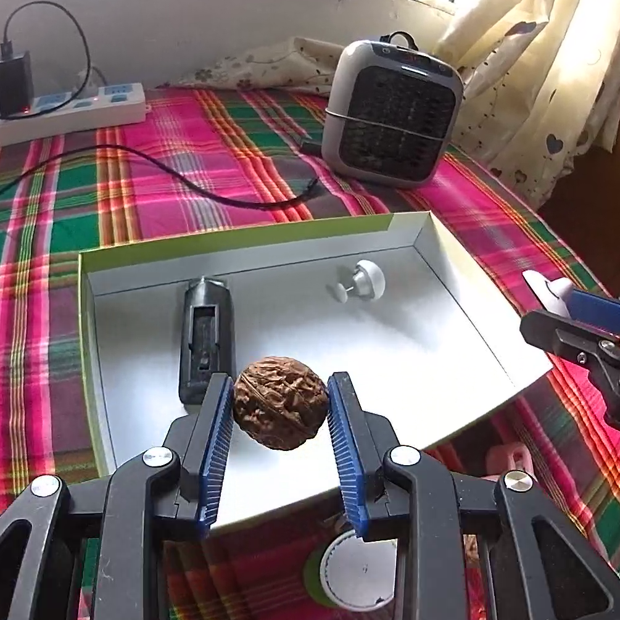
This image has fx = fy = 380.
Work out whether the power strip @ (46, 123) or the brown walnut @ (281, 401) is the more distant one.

Of the power strip @ (46, 123) and the brown walnut @ (281, 401), the one sitting further away is the power strip.

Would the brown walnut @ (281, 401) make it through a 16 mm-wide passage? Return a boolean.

false

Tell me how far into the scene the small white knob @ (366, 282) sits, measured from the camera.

In this image, the depth of the small white knob @ (366, 282) is roughly 22.8 cm.

